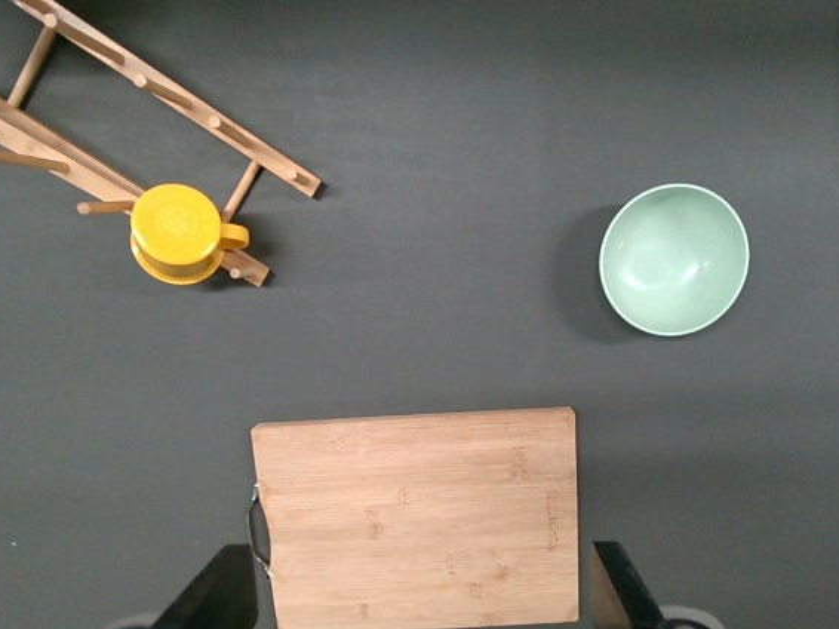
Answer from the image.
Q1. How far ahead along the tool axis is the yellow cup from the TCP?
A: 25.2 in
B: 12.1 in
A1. B

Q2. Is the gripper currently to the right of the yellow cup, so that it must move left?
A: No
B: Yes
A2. B

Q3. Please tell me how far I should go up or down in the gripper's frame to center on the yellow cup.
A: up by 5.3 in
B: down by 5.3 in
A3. A

